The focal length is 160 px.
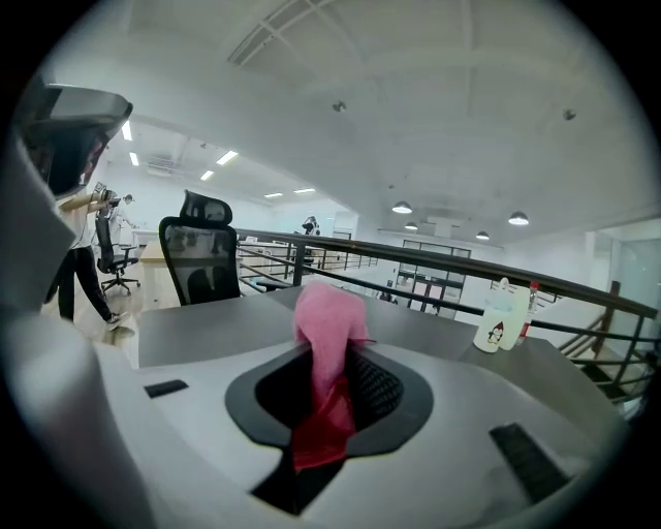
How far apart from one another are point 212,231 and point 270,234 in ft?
2.010

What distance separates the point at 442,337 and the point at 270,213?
7.619 metres

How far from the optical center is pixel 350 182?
413.7 cm

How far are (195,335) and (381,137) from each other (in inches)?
162.14

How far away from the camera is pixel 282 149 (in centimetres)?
235.6

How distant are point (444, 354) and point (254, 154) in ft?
10.048

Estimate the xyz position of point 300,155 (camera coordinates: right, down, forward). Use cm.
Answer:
(-61.7, -204.4, 265.7)

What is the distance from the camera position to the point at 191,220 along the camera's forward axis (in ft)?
2.052

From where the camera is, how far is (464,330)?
1.507ft

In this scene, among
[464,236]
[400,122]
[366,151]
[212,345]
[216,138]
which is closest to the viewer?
[212,345]

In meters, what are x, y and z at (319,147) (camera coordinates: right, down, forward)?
(-0.254, -2.387, 2.844)

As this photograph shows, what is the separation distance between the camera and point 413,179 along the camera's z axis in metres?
4.125

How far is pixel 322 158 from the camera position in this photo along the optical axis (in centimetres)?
305.6

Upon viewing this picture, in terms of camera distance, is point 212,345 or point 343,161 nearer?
point 212,345

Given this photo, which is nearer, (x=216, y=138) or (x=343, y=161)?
(x=216, y=138)

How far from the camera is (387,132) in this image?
2.624 m

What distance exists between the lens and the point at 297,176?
9.377 feet
